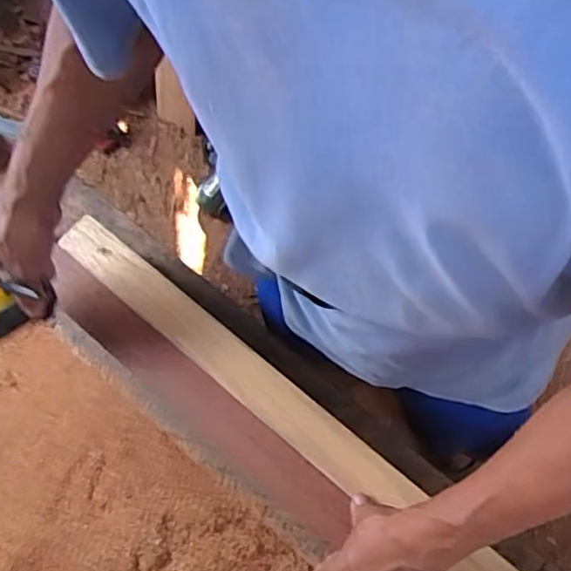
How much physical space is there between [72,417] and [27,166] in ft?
1.681

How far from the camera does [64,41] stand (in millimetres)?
531

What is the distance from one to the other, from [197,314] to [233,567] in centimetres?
31.3

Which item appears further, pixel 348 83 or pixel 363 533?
pixel 363 533

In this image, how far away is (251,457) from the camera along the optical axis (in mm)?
666

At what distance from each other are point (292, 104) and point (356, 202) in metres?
0.067

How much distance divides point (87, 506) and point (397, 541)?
53.5 cm

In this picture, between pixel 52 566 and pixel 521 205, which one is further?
pixel 52 566

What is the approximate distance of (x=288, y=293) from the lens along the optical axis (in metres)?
0.618

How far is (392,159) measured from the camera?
0.288 m

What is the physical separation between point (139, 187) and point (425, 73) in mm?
1372

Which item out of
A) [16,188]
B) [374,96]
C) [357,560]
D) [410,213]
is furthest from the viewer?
[16,188]

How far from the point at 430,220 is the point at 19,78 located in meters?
1.689

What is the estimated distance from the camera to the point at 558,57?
0.198 m

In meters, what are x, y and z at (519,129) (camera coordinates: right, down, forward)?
(0.088, -0.058, 0.229)

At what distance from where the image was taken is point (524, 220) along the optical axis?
279 mm

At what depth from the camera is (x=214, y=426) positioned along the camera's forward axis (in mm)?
704

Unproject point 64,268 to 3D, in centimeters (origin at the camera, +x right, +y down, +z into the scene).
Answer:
(-24.5, -1.5, 72.6)

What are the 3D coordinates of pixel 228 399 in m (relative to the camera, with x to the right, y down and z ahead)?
(-0.060, 0.126, 0.667)

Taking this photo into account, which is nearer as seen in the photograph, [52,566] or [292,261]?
[292,261]

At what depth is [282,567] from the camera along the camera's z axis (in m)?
0.716

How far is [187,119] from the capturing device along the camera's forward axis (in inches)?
62.97

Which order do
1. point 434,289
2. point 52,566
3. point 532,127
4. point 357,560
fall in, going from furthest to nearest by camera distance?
point 52,566
point 357,560
point 434,289
point 532,127
